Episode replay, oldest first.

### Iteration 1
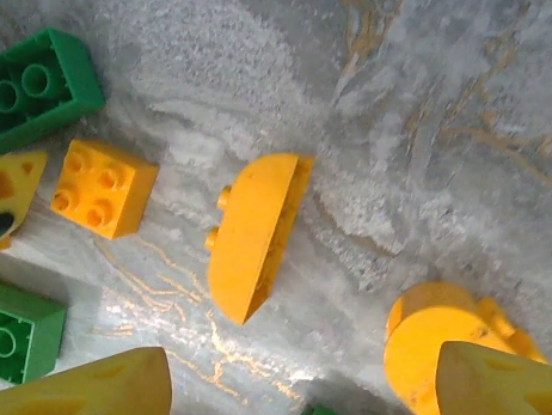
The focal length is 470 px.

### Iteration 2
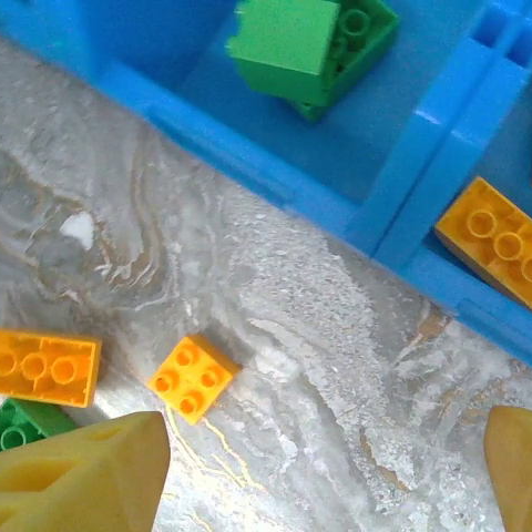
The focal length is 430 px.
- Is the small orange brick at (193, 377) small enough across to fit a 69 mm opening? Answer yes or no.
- Yes.
